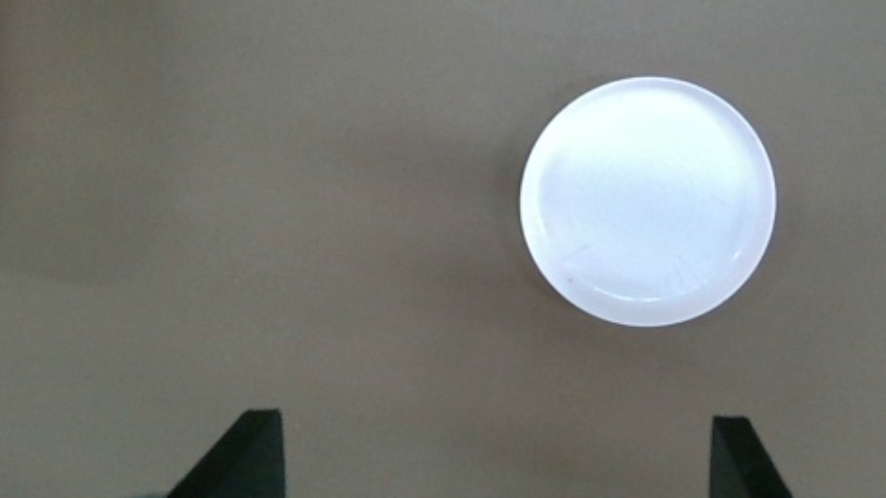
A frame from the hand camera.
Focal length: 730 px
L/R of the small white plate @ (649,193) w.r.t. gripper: right
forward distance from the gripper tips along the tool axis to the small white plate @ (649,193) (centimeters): 38
